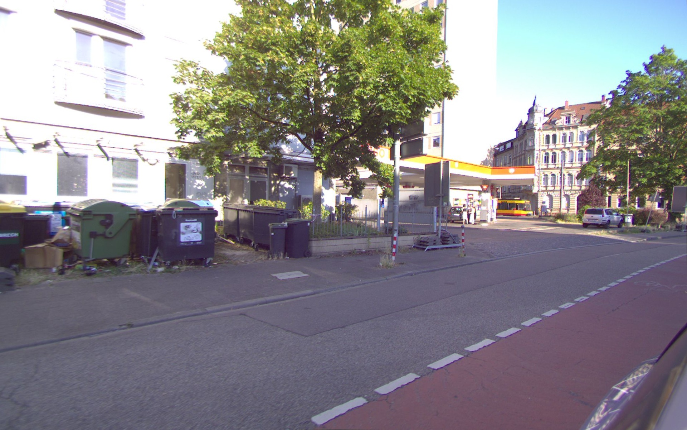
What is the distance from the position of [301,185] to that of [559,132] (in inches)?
2744

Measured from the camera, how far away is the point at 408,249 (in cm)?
1211

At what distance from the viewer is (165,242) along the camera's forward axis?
7682mm

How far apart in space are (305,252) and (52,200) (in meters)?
7.00

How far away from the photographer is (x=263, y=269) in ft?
27.2

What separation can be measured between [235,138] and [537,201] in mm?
74313

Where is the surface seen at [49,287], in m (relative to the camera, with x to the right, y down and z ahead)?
(-5.02, 1.27, 6.15)

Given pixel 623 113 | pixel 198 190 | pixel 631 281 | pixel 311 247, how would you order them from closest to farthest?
pixel 631 281
pixel 311 247
pixel 198 190
pixel 623 113

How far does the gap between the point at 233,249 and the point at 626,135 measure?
4437cm

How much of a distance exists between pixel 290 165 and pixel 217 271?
9633 millimetres

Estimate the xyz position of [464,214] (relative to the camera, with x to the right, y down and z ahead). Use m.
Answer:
(10.38, 0.31, 29.25)

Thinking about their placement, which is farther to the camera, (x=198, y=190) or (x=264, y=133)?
(x=198, y=190)

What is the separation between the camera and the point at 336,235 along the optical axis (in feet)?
35.3

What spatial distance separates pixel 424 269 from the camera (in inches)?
348

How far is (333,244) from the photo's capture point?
10.6 meters

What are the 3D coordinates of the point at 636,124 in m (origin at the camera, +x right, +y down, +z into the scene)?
(27.25, -7.62, 32.57)

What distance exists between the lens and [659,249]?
1449cm

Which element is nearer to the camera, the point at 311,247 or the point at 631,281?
the point at 631,281

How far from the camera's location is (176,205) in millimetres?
8138

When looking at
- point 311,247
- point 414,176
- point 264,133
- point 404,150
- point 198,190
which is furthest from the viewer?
point 414,176

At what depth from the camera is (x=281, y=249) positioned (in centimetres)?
972

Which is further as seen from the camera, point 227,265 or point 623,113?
point 623,113

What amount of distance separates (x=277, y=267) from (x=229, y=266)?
1.12m
